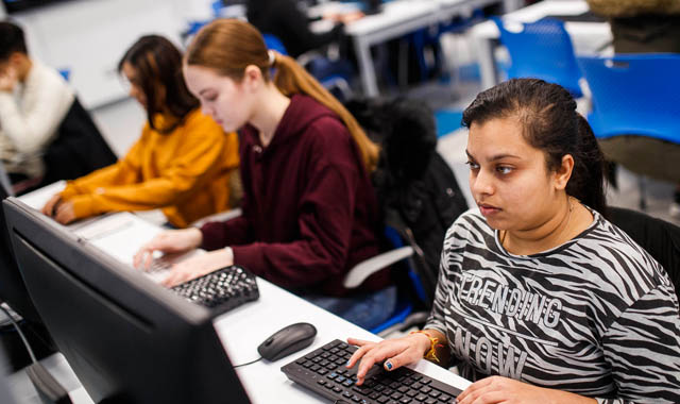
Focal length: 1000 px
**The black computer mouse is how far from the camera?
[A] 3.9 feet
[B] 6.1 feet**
[B]

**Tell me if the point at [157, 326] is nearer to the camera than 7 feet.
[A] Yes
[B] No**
[A]

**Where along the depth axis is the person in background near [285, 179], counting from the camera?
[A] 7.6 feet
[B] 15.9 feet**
[A]

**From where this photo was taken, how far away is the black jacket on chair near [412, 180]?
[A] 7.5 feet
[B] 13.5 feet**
[A]

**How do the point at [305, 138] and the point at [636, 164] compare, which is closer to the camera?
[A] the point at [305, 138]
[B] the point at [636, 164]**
[A]

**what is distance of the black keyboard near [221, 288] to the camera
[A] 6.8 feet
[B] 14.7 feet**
[A]

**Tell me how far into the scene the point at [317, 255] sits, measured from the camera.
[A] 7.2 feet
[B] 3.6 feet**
[A]

